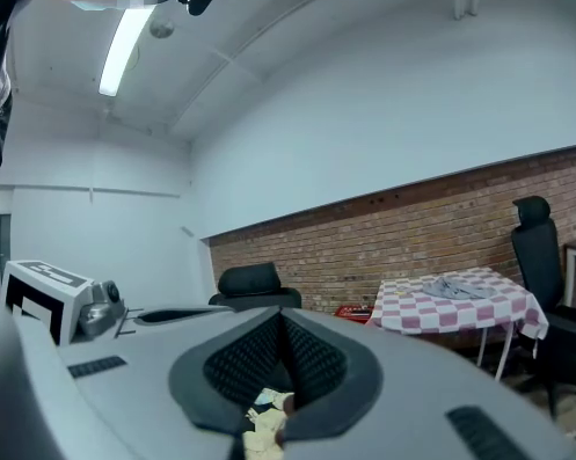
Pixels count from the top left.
Say how much deeper pixel x=140, y=278 sits than pixel x=377, y=123. Measure in cm. Digits only.
=> 64.0
Now determine: pixel x=354, y=174 or pixel x=146, y=123, which is farther from the camera?
=> pixel x=146, y=123
Which is the more faraway one, pixel x=414, y=300 or pixel x=163, y=234?
=> pixel x=163, y=234
Camera-to-pixel x=423, y=110 range? Measure in cm. Digits only.
=> 87.8
What's the as-the-crow-flies distance from pixel x=377, y=123 to pixel x=414, y=300? Measure in cm. Digits only.
=> 117.3
